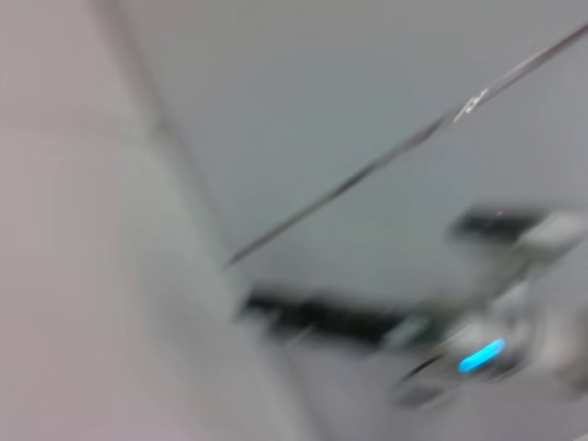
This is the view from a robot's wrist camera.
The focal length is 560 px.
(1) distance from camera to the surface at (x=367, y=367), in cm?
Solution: 65.3 centimeters
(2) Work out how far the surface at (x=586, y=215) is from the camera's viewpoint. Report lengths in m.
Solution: 0.565 meters
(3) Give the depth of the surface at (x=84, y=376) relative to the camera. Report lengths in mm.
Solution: 403 millimeters
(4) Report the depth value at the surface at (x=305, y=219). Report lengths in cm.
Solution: 64.0 centimeters
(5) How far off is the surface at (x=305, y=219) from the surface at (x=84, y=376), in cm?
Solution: 31.0 centimeters
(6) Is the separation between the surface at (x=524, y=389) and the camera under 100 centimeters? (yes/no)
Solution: yes
